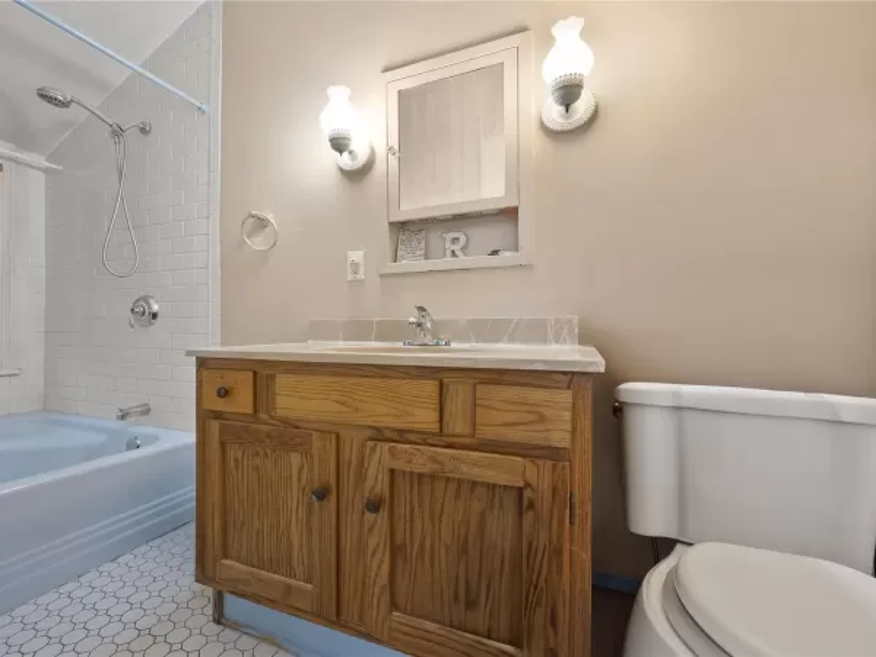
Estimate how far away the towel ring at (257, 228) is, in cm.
199.3
